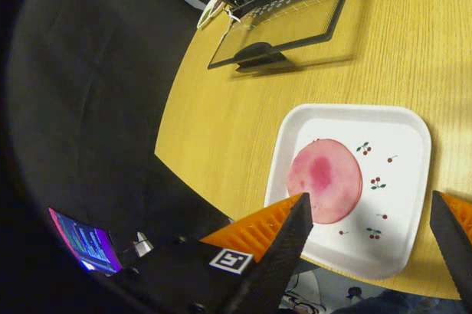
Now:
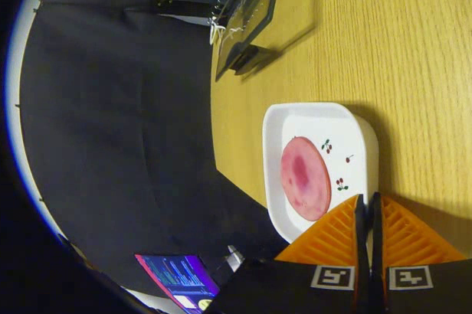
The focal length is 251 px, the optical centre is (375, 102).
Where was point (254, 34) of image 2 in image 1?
[298, 42]
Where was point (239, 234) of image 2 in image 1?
[153, 224]
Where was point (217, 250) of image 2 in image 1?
[127, 232]
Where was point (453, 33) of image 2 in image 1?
out of view
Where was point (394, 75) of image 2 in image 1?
[426, 121]
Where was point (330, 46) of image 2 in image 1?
[364, 80]
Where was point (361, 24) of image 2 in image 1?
[404, 72]
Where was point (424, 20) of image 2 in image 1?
[463, 87]
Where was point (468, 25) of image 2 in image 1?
out of view
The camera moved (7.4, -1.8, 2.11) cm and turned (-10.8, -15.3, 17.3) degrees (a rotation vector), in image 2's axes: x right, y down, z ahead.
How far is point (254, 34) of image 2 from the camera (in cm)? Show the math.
Same point in image 1: (298, 42)
Lens distortion: too large to triangulate
Depth ~ 19.4 cm
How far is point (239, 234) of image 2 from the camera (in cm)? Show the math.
Same point in image 1: (153, 224)
Lens distortion: too large to triangulate
Depth ~ 71.0 cm
